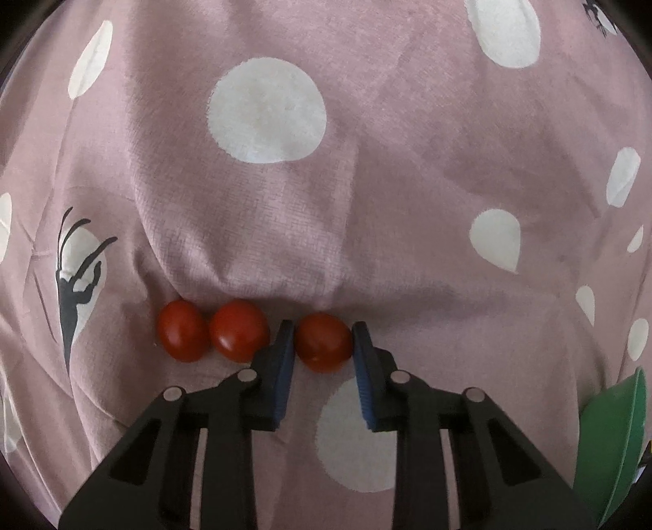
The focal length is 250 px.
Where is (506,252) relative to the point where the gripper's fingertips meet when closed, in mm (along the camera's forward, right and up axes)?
(43, 154, 46)

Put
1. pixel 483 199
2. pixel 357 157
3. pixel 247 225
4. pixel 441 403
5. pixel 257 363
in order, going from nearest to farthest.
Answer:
pixel 441 403 → pixel 257 363 → pixel 247 225 → pixel 357 157 → pixel 483 199

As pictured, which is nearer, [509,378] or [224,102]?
[224,102]

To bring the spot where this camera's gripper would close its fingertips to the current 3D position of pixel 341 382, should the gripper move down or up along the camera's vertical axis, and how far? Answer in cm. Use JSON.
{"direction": "down", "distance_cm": 2.4}

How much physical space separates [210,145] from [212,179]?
0.018 m

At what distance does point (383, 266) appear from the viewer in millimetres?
114

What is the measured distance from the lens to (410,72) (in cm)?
10.4

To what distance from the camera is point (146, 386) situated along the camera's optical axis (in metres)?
0.084

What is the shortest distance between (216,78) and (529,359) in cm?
26.2

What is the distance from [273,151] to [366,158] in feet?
0.175

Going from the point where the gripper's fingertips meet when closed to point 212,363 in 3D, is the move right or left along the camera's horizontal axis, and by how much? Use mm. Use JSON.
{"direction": "left", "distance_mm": 56}

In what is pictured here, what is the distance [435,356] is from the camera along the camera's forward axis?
0.129 m

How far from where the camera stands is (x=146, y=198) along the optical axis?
0.081 meters

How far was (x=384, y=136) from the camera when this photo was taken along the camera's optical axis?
138 millimetres

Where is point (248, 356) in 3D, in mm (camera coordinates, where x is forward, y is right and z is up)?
(101, -34, -39)

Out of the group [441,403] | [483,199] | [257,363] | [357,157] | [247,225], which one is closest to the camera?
[441,403]

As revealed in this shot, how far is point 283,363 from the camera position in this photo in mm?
85

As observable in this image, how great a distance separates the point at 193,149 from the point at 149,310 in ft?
0.251

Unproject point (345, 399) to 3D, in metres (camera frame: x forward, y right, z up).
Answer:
(0.113, 0.009, -0.067)

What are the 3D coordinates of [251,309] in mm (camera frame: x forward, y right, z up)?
(106, -33, -19)

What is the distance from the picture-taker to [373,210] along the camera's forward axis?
123 mm

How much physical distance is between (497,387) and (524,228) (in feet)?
0.447

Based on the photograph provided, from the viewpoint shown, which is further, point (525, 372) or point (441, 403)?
point (525, 372)

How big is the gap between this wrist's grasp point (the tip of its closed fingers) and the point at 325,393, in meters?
0.033

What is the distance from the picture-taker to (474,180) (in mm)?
150

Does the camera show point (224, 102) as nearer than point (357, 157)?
Yes

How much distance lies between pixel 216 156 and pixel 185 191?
0.024 meters
